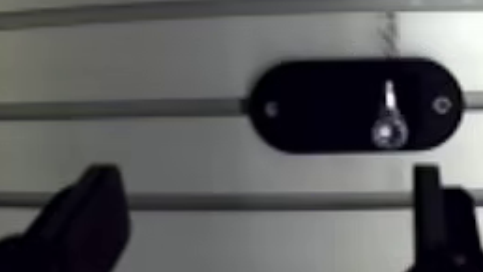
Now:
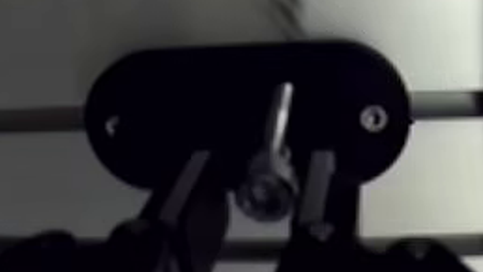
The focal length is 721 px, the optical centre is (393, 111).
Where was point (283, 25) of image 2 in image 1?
[385, 48]
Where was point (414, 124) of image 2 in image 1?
[465, 112]
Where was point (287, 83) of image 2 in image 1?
[389, 80]
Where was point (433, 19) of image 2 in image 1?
[477, 46]
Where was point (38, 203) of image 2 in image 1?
[198, 168]
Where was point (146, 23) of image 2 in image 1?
[295, 43]
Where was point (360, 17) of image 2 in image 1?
[433, 44]
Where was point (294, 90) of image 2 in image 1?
[394, 85]
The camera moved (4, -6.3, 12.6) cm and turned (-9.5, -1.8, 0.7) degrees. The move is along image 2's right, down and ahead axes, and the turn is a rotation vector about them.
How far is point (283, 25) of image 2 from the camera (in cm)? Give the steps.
Match in image 1: (385, 48)
Lens distortion: small
Without the rotation = (385, 48) rotated by (9.5, 1.8, -0.7) degrees = (406, -75)
Disparity in x = 406 - 283 = 123 px
Pixels from centre = 406 - 393 = 13 px
Depth = (focal length * move right - pixels from centre * move ahead) / disparity = (721 * 4 - 13 * 12.6) / 123 = (2884 - 163.8) / 123 = 2720.2 / 123 = 22.1 cm
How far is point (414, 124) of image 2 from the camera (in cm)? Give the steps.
Match in image 1: (465, 112)
Lens distortion: small
Without the rotation = (465, 112) rotated by (9.5, 1.8, -0.7) degrees = (488, -10)
Disparity in y = -10 - 124 = -134 px
Pixels from centre = -10 - 111 = -121 px
Depth = (focal length * move down - pixels from centre * move ahead) / disparity = (721 * (-6.3) - (-121) * 12.6) / (-134) = (-4542.3 - (-1524.6)) / (-134) = -3017.7 / (-134) = 22.5 cm
